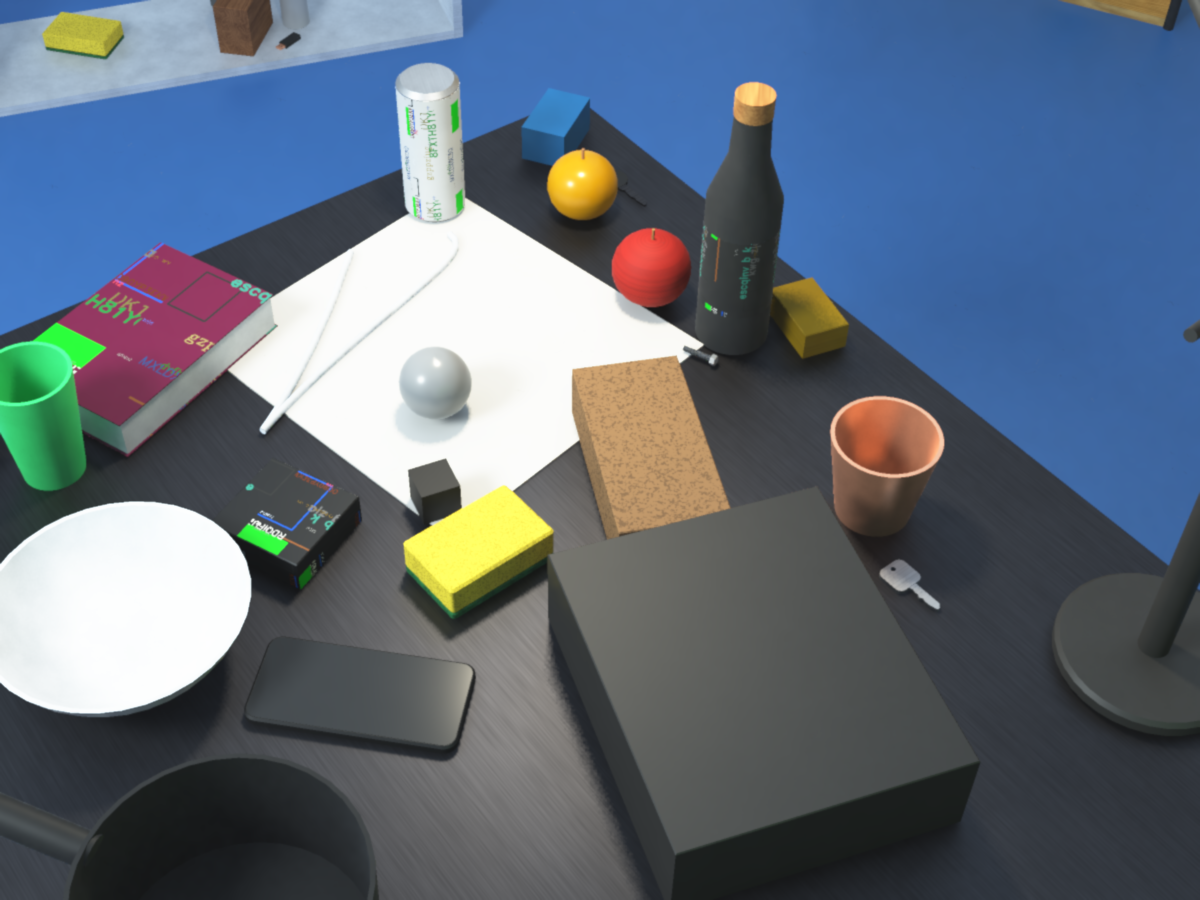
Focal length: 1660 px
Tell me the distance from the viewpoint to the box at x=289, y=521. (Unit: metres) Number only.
1.18

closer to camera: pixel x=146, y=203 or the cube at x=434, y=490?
cube at x=434, y=490

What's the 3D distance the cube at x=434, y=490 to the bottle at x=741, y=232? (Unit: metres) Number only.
0.30

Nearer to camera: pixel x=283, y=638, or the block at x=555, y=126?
pixel x=283, y=638

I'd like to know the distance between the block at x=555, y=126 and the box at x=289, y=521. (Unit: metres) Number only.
0.51

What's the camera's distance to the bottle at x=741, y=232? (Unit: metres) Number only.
1.26

